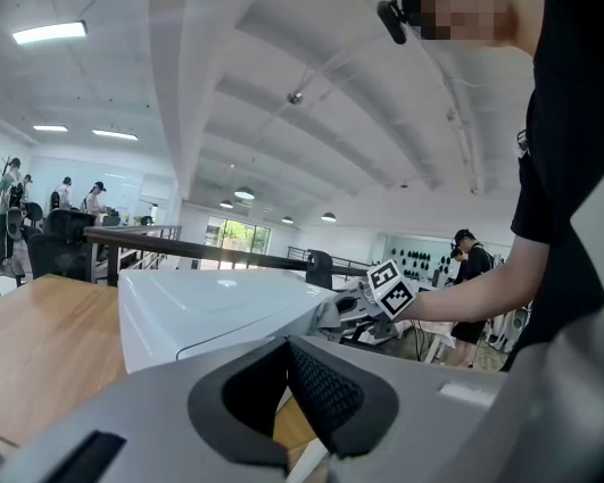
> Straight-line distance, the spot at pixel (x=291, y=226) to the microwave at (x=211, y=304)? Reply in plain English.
Roughly 18.4 ft.
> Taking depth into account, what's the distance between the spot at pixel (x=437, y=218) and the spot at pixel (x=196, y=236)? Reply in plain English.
About 23.6 ft.
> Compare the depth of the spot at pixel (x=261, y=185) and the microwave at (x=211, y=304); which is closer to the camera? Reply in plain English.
The microwave at (x=211, y=304) is closest.
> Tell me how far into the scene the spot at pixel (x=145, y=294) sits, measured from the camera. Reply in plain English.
0.6 ft or so.
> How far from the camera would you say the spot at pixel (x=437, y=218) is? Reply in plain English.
The camera is 14.0 ft from the spot at pixel (x=437, y=218).
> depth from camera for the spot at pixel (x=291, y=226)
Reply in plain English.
Close to 19.0 ft.
